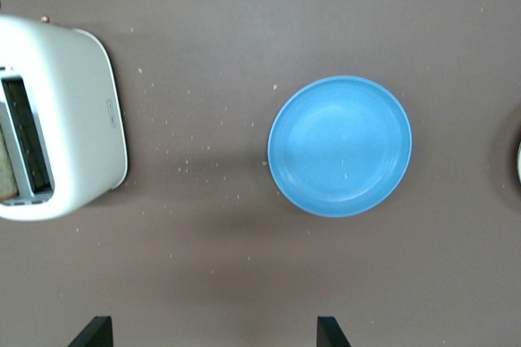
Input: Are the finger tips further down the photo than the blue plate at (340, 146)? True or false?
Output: True
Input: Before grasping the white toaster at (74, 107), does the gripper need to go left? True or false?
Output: True
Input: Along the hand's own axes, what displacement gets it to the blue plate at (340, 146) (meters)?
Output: right 0.157; up 0.099; forward 0.347
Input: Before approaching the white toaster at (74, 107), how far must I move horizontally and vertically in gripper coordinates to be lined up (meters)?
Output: left 0.176; up 0.138
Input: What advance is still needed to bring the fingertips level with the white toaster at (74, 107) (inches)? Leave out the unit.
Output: 9.5
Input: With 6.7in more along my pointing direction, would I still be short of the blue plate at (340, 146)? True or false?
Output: True
